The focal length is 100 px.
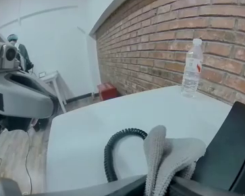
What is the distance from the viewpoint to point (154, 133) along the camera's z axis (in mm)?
119

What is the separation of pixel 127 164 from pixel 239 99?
1.541ft

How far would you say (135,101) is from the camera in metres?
0.365

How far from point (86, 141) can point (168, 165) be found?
0.190m

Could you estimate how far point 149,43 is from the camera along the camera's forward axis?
0.721 metres

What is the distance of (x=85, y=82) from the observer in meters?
2.594

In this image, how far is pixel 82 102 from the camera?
2499 millimetres

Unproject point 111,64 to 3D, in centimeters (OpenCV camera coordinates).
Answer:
(-16.7, -49.0, 158.2)

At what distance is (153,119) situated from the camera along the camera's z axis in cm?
25.1

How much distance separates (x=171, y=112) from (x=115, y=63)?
130.2 centimetres

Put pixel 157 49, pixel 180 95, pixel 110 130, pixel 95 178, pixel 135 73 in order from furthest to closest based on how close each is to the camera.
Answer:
1. pixel 135 73
2. pixel 157 49
3. pixel 180 95
4. pixel 110 130
5. pixel 95 178

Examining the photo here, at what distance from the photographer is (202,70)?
0.392m

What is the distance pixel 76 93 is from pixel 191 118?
2724 mm

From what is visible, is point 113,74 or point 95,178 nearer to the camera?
point 95,178

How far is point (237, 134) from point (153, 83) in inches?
28.27

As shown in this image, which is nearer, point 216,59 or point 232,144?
point 232,144

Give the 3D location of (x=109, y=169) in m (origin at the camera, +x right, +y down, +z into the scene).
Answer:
(-0.024, 0.099, 0.127)

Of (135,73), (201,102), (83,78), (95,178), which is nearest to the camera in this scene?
(95,178)

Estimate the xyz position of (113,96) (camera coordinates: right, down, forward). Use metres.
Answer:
(-0.113, -0.014, 1.380)

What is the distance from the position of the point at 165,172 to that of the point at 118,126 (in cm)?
18.5

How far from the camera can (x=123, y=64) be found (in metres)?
1.205

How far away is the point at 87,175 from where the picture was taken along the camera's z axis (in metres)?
0.138

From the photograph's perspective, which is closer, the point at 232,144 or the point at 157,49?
the point at 232,144
